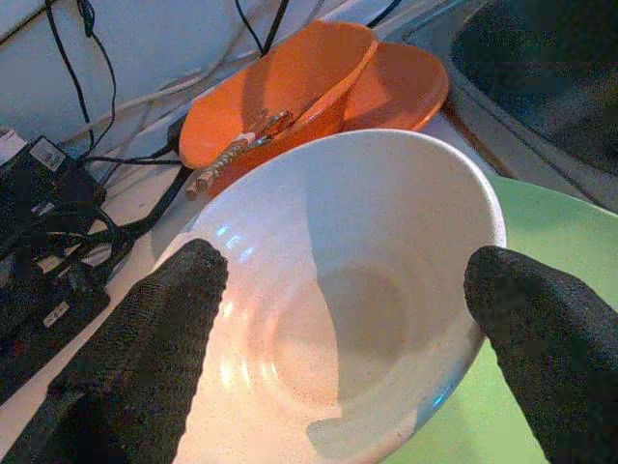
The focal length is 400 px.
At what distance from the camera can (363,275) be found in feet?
0.580

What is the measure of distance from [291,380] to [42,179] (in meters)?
0.456

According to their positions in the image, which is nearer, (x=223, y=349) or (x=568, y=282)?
(x=568, y=282)

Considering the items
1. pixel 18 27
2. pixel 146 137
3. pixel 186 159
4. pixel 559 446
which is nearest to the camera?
pixel 559 446

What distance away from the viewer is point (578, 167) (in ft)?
0.682

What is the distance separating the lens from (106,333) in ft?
0.216

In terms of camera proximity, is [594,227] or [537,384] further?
[594,227]

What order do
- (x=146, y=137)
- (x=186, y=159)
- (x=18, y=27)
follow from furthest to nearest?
1. (x=146, y=137)
2. (x=18, y=27)
3. (x=186, y=159)

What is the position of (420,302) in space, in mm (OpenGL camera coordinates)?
(41, -26, -149)

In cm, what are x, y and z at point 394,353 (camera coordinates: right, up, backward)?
(3.1, -4.5, -14.7)

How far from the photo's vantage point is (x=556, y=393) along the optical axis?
0.216 feet

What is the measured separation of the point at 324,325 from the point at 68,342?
0.300m

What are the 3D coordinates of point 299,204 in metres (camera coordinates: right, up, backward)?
(-0.006, 0.014, -0.192)

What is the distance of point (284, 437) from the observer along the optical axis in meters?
0.130

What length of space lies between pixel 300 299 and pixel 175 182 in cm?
29.1

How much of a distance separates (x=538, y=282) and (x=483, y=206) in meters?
0.046

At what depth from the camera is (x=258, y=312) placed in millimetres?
180

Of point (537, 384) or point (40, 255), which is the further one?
point (40, 255)

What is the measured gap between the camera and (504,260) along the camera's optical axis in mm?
84

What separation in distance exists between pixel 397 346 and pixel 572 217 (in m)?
0.102

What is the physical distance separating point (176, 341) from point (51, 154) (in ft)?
1.721

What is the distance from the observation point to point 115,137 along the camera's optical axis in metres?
0.519

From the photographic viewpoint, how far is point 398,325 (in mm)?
154
